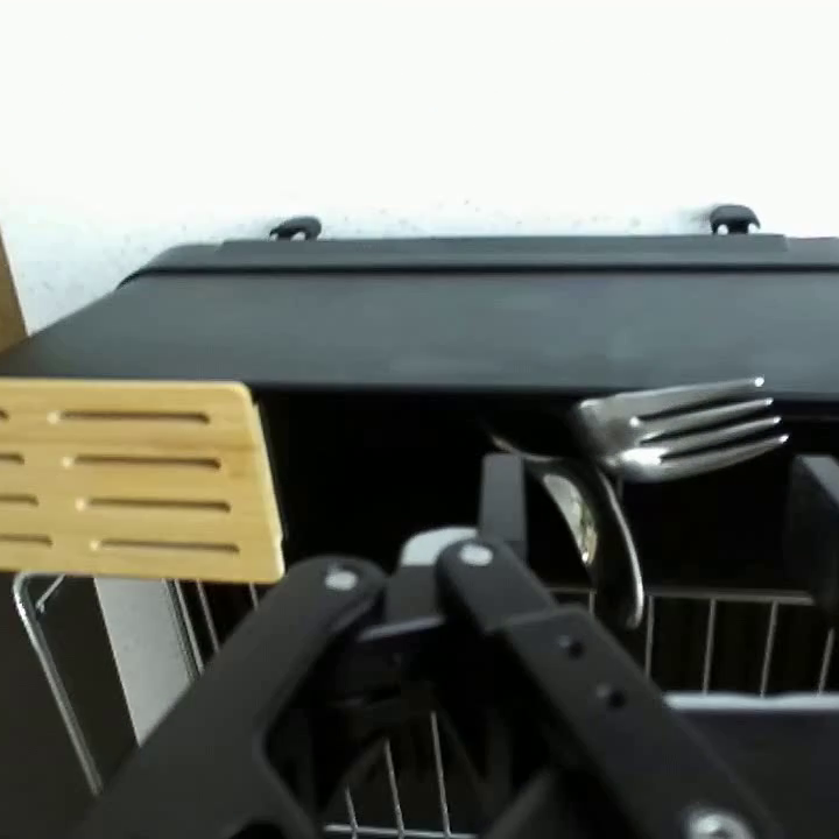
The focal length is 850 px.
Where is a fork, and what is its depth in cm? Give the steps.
Position in the image: (681, 431)
Edge pixels: (584, 445), (779, 420)
Span in the image = sqrt((779 - 584)^2 + (445 - 420)^2) = 197 px
Physical span: about 4.7 cm
Distance from the camera = focal length * physical span / span in the image = 850 * 4.7 / 197 = 20.3 cm
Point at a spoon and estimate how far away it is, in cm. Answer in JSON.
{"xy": [607, 541], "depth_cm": 23.0}
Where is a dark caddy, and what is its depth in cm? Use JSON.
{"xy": [495, 328], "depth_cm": 25.3}
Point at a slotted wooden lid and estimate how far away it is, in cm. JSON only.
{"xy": [98, 476], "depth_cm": 24.0}
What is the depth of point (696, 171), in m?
0.366
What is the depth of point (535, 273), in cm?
30.4
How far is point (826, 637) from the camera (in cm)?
35.9
